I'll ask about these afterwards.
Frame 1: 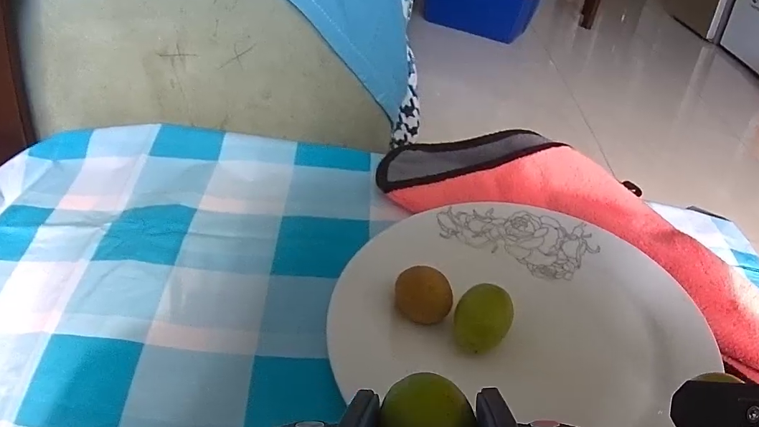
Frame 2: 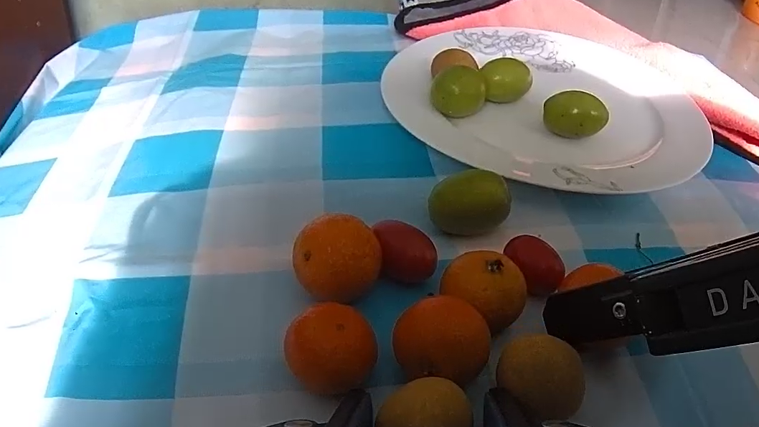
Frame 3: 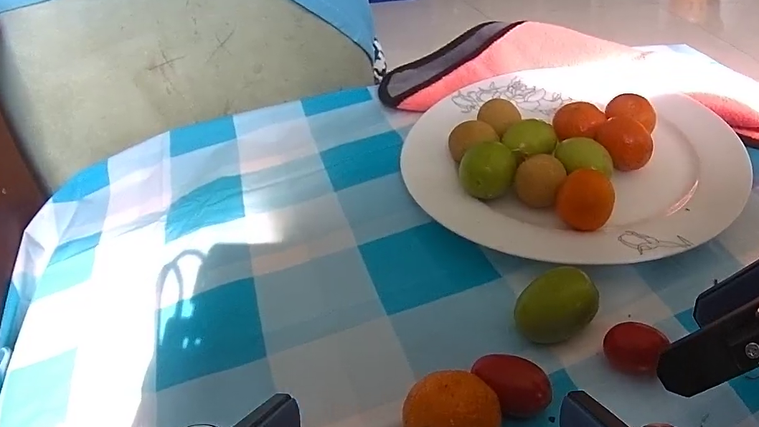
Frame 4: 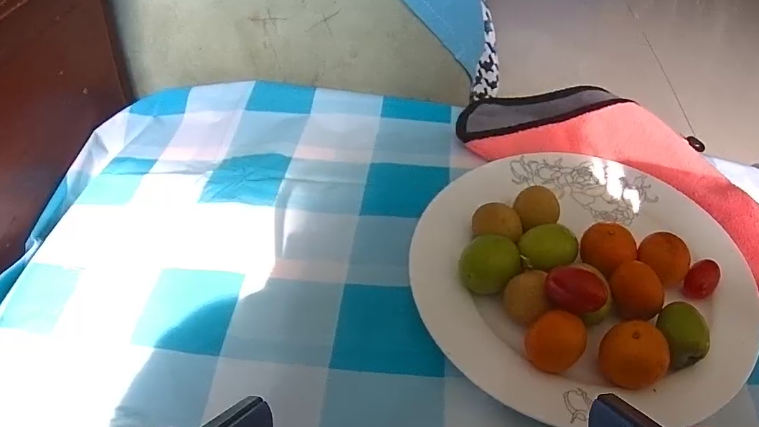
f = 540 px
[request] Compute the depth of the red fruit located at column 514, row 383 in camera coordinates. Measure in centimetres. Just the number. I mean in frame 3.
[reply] 18.7
